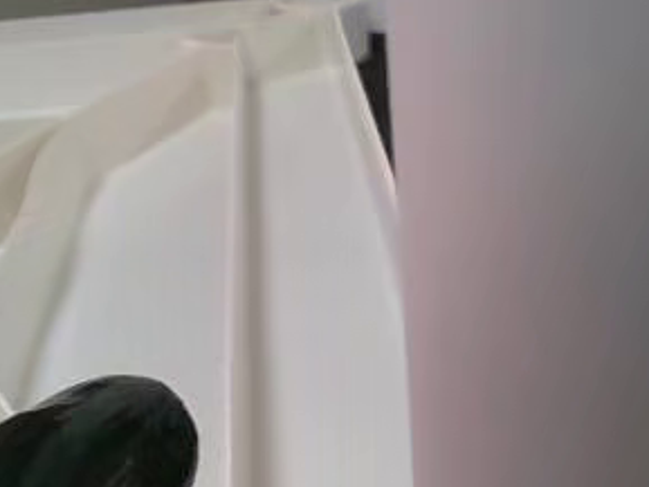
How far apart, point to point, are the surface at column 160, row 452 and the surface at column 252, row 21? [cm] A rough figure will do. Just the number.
42

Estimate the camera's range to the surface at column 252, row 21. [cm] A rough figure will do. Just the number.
48

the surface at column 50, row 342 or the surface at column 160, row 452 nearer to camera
surface at column 160, row 452

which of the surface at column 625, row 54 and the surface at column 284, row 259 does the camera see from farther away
surface at column 284, row 259

